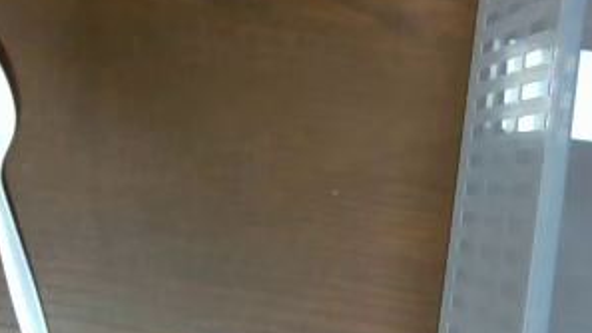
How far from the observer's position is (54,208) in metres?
0.28

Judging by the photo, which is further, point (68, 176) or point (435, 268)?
point (435, 268)

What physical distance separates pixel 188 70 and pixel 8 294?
0.434 feet

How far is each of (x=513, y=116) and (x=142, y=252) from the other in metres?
0.17

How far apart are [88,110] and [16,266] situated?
7.9 centimetres

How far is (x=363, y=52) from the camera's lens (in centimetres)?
32.6

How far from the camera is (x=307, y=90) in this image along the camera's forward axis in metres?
0.32

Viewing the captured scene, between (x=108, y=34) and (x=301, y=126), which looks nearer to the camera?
(x=108, y=34)

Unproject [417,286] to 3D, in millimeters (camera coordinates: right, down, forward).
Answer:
(58, 59, 331)

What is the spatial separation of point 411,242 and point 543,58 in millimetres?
107

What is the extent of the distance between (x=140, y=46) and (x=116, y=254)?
0.10 meters

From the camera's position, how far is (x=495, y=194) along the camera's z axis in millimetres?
300

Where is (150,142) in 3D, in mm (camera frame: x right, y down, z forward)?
(-68, -11, 296)

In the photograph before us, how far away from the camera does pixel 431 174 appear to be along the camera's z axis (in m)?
0.33

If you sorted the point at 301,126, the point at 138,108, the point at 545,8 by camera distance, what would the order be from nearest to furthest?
the point at 545,8
the point at 138,108
the point at 301,126

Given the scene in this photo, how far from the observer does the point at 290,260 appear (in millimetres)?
313

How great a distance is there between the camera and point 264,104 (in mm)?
311

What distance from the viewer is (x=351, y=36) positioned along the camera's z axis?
32.4 centimetres

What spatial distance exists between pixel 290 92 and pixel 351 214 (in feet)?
0.22

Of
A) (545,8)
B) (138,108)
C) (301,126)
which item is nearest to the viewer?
(545,8)

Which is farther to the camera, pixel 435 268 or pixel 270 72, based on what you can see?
pixel 435 268

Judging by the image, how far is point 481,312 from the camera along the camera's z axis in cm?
29.8

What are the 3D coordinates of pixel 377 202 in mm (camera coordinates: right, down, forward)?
(38, 17, 326)
